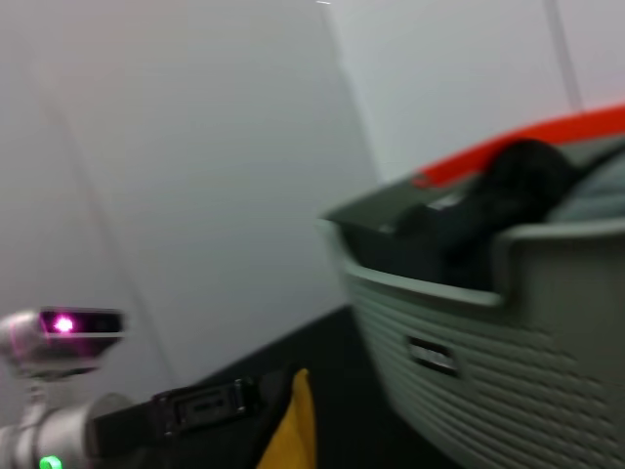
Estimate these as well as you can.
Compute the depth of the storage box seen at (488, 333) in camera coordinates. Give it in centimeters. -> Approximately 30.9 cm.
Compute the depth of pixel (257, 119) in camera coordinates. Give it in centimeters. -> Approximately 79.9 cm.
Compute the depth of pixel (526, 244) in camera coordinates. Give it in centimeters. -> Approximately 25.5 cm.
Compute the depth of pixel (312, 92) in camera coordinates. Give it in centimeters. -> Approximately 82.7 cm.
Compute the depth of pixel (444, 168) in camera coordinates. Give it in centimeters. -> Approximately 58.8 cm.
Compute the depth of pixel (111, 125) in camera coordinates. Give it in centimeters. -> Approximately 73.1 cm.
